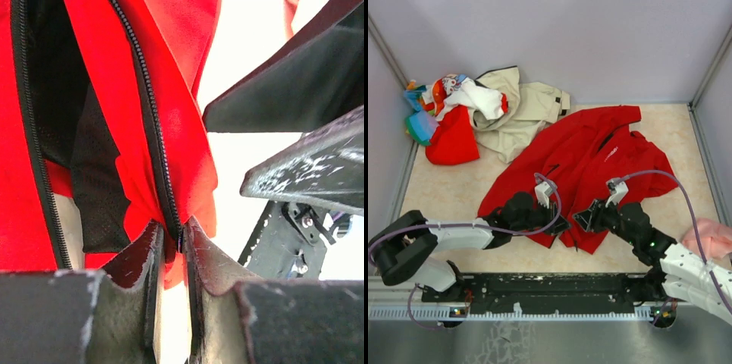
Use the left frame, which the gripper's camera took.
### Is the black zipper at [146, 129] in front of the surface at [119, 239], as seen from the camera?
Yes.

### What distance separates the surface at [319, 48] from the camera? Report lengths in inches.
Around 5.0 inches.

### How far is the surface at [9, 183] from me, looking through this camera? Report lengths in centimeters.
Around 17.0 centimeters.

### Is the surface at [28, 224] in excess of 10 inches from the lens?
No.

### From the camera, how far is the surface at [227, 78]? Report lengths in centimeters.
Around 31.8 centimeters.

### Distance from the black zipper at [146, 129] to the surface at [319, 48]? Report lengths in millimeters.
Around 81 millimeters.

